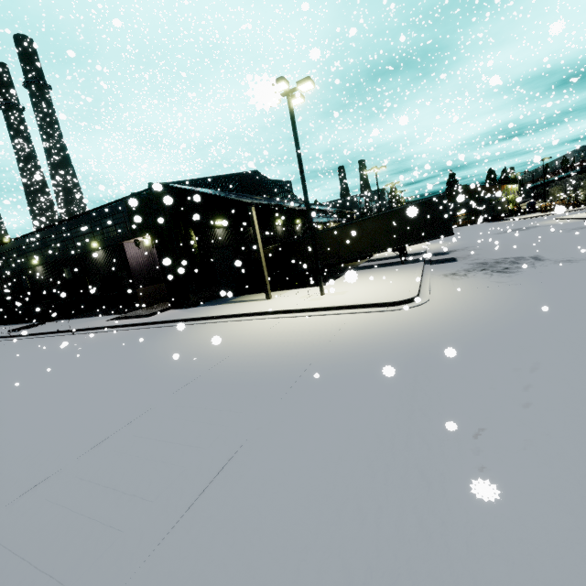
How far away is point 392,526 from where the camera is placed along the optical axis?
305cm

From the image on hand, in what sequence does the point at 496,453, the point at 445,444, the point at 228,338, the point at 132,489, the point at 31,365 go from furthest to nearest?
the point at 31,365
the point at 228,338
the point at 132,489
the point at 445,444
the point at 496,453

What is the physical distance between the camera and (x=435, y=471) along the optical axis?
11.9ft

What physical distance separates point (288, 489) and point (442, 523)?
5.78 feet

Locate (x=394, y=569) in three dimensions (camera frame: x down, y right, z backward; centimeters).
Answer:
(252, 92, -267)

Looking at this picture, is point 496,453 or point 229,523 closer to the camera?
point 229,523

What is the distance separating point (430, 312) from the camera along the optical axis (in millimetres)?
9891

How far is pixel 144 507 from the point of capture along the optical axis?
390 centimetres

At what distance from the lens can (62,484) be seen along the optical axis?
4.66 meters

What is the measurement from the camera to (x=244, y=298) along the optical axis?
18.8m

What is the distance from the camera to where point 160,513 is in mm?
3775

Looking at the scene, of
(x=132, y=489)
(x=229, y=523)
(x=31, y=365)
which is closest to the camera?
(x=229, y=523)

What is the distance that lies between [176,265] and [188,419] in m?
14.5

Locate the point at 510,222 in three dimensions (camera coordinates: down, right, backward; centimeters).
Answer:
(-1210, 3755, -5059)

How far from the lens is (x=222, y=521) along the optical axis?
3475mm

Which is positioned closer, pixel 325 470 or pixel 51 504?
pixel 325 470

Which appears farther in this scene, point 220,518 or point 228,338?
point 228,338

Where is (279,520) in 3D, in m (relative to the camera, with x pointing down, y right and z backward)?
(2.60, -0.15, -3.35)

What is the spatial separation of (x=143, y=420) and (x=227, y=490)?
324 centimetres

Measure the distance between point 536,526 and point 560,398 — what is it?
255 cm

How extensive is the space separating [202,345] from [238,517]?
8001 millimetres

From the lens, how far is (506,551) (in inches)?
104

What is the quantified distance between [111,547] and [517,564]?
421cm
